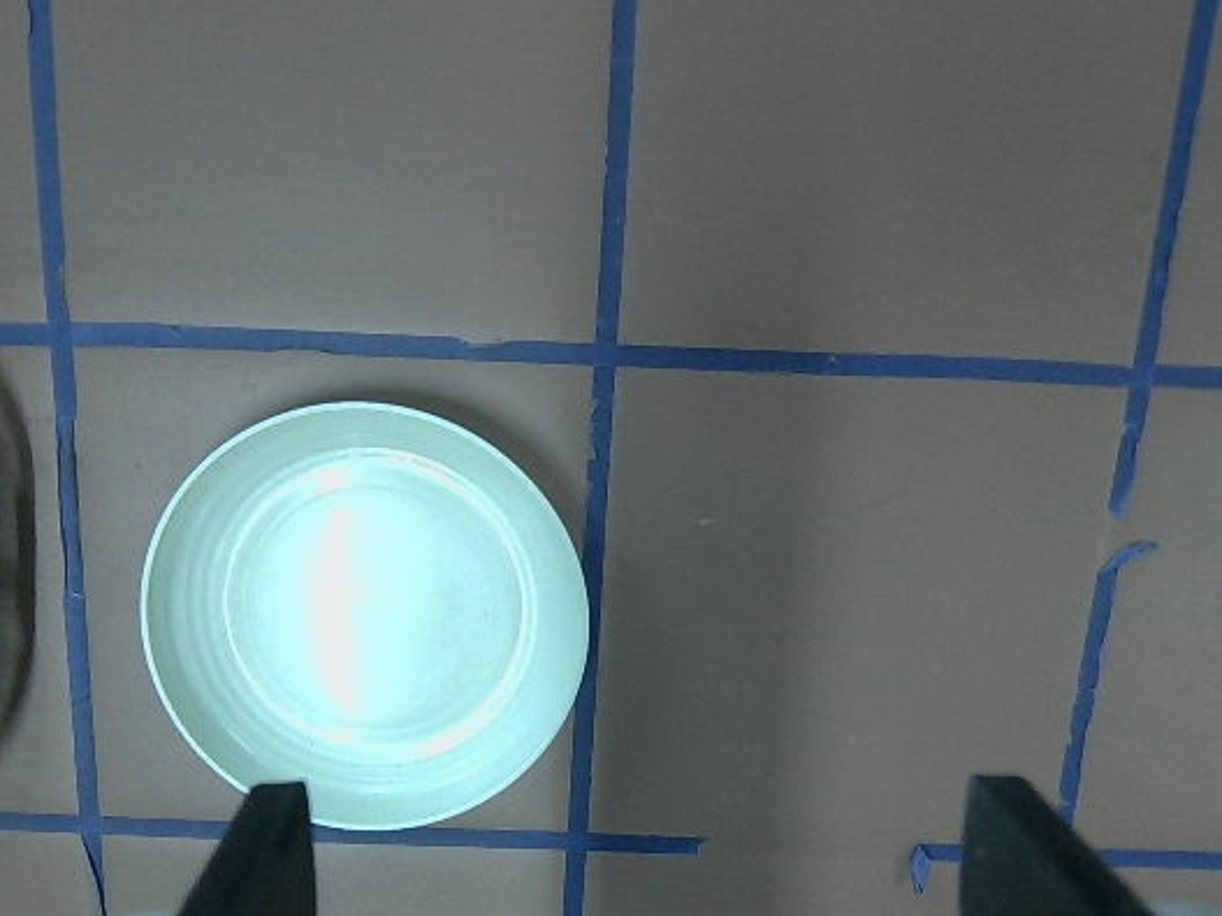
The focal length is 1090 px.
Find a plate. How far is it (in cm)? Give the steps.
Pixel: (365, 608)
Opposite edges: (142, 616), (587, 616)
Apparent size = 587 − 142 = 445 px
Real size ≈ 19.6 cm
Distance = focal length × real size ÷ apparent size = 1090 × 19.6 ÷ 445 = 48.0 cm
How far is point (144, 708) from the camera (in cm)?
51.3
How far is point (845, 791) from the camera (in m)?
0.53
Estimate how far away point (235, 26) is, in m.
0.44
